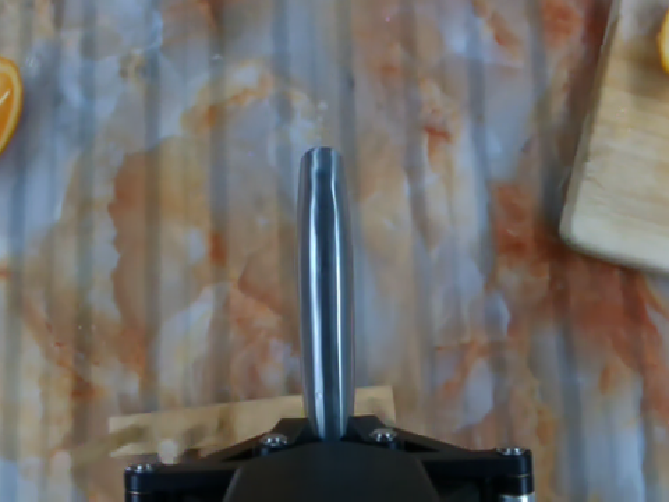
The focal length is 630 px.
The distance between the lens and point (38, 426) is 36 cm.
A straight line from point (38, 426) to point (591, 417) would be 32 cm long.
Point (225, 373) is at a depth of 37 cm.
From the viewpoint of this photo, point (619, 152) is 37 cm away.
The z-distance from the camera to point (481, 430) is 36 cm.
